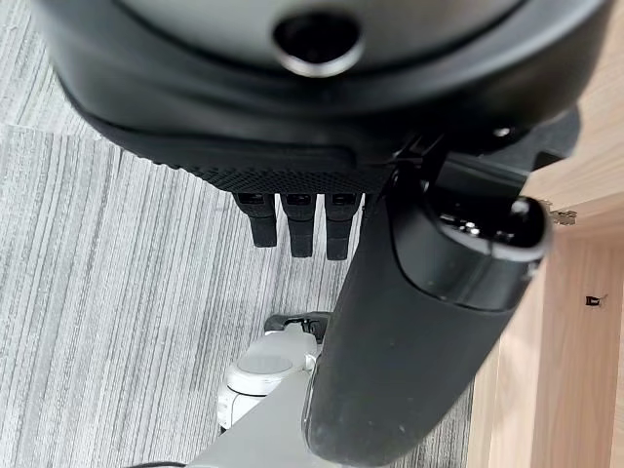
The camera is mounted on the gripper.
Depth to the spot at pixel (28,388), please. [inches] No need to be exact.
20 in
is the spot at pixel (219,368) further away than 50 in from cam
nope
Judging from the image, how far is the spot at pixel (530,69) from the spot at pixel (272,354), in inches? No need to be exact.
15 in
